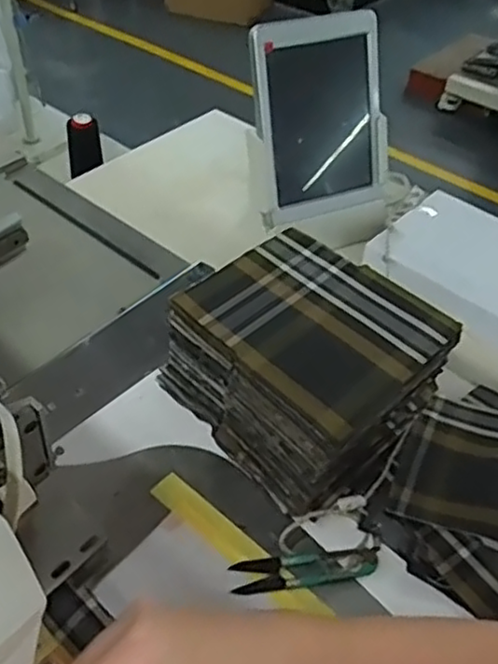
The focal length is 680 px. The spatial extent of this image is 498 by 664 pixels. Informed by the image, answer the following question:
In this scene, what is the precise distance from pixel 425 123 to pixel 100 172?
2133 mm

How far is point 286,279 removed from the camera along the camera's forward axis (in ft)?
1.775

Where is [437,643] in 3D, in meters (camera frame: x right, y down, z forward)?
(0.110, 0.182, 0.422)

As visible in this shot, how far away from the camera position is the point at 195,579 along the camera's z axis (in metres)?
0.495

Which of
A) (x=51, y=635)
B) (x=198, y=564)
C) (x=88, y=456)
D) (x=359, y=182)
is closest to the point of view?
(x=51, y=635)

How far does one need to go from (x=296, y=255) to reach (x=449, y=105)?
244.8 cm

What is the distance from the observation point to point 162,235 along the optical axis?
0.852 m

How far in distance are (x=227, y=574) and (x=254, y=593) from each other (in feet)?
0.074

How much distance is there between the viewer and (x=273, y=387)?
46.9 cm

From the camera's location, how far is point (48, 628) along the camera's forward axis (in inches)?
18.07

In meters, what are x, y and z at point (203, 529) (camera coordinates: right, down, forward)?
(-0.034, 0.146, 0.520)

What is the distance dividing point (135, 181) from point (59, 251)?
16.6 centimetres

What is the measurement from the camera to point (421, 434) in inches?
23.54

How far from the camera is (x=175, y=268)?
734mm

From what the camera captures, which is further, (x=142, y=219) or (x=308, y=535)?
(x=142, y=219)

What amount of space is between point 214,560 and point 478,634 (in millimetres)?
178

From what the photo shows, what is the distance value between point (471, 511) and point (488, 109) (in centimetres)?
250.4

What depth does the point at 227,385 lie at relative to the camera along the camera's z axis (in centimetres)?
51.8

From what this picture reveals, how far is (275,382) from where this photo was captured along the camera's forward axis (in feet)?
1.545

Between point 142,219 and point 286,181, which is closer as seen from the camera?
point 286,181

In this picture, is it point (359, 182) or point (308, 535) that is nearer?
point (308, 535)

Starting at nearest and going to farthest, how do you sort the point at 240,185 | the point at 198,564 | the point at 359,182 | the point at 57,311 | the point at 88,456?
the point at 198,564
the point at 88,456
the point at 57,311
the point at 359,182
the point at 240,185

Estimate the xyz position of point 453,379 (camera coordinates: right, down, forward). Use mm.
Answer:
(193, 44, 661)
